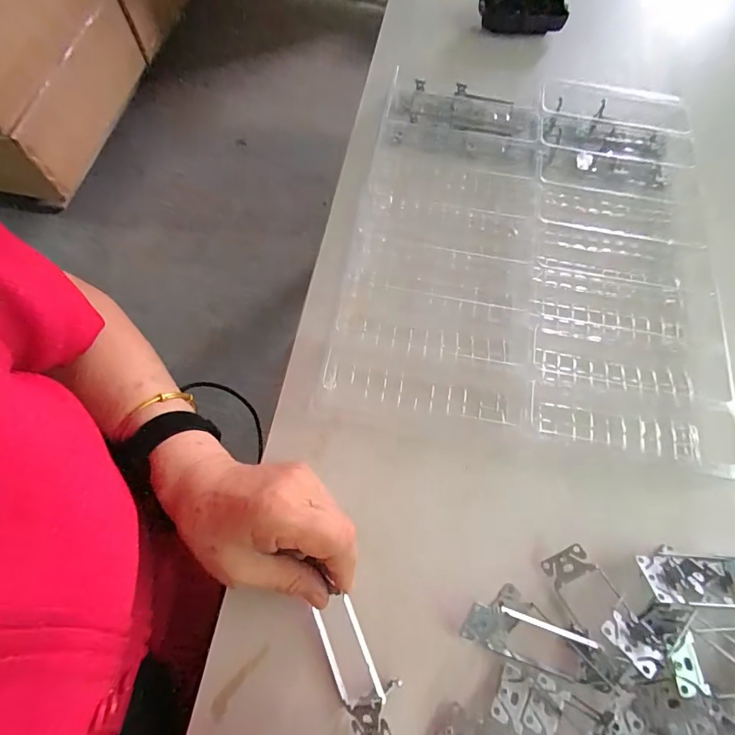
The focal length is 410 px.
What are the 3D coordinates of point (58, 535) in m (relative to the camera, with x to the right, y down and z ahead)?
(-0.149, 0.081, 0.200)

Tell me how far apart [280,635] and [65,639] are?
0.475 ft

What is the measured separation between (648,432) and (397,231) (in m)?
0.290

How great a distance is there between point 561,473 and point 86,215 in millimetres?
1488

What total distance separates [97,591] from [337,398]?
0.206 metres

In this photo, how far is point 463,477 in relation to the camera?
324mm

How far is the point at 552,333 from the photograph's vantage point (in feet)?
1.236

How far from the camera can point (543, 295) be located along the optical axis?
0.391 meters

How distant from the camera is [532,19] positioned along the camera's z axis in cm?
51.4

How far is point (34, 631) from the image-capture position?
16.9cm

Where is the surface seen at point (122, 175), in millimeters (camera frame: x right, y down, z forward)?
(-745, -585, 1286)

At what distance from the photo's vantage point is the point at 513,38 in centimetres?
54.3

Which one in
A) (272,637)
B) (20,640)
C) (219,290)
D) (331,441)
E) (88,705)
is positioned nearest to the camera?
(20,640)

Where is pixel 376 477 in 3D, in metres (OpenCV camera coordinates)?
(0.007, 0.088, 0.329)

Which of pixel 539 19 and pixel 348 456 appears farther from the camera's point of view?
pixel 539 19

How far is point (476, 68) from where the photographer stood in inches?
24.92

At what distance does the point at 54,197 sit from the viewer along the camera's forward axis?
1177mm

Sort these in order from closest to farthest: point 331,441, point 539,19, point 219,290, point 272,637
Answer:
point 272,637, point 331,441, point 539,19, point 219,290

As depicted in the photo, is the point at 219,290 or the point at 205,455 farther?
the point at 219,290

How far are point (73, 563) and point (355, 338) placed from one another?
253 millimetres

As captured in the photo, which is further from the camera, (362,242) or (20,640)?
(362,242)

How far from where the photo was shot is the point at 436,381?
14.30 inches

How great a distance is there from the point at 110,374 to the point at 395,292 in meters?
0.249
